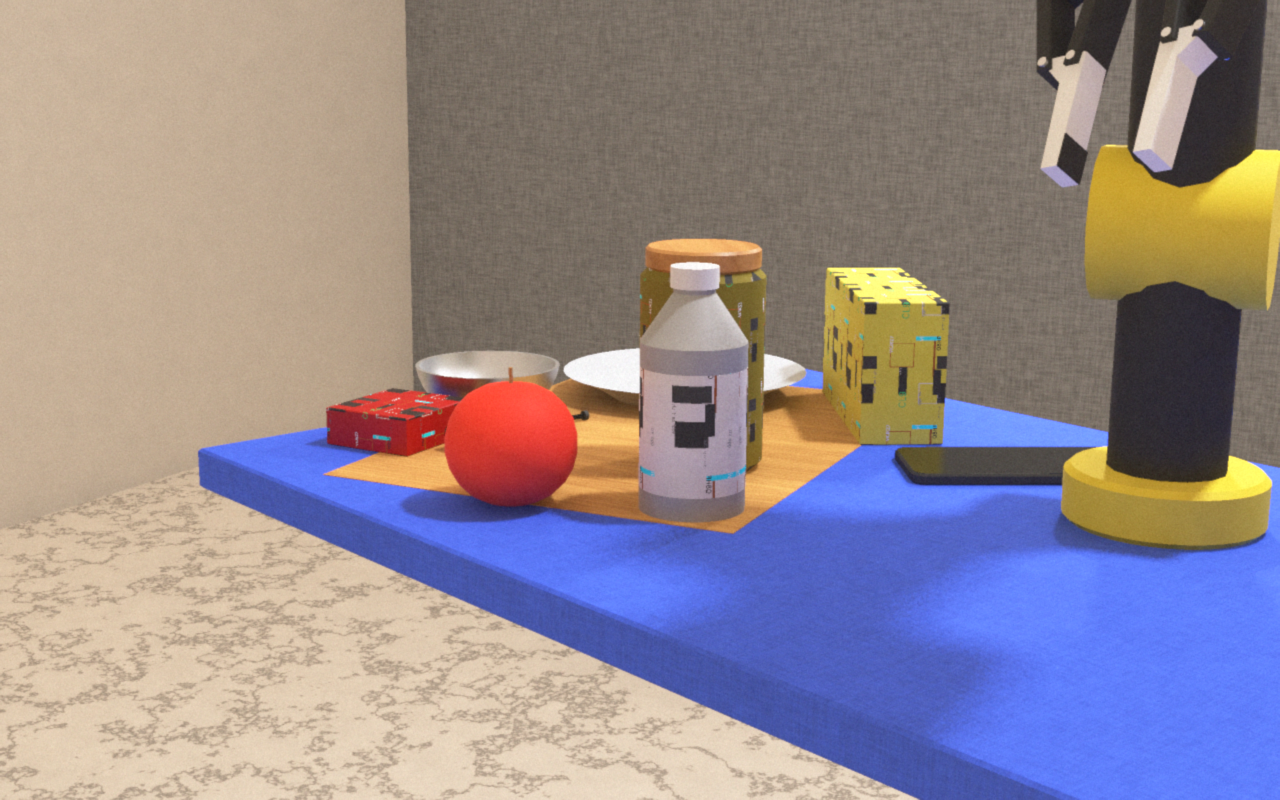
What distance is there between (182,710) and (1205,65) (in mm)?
2702

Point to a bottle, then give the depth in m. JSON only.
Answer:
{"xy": [693, 404], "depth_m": 1.011}

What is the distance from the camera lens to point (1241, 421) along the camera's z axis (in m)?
4.415

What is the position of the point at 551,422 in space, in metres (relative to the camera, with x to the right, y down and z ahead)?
(-0.055, 0.014, 1.030)

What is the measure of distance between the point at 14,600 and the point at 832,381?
2.800 metres

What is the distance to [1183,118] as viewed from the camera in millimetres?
692

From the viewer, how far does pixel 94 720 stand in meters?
3.023

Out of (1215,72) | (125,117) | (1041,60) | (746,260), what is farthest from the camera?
(125,117)

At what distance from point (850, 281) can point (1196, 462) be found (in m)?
0.372

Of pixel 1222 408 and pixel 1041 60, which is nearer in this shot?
pixel 1041 60

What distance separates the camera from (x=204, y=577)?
3814 mm

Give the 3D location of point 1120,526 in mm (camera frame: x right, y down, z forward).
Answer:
(285, 75, 990)

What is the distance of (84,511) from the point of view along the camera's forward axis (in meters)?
4.325

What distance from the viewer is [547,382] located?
4.205 ft

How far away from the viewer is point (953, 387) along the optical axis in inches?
187.86

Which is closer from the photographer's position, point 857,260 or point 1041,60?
point 1041,60

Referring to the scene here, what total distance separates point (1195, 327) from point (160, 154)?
3.939 metres

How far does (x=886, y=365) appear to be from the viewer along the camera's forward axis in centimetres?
121.0
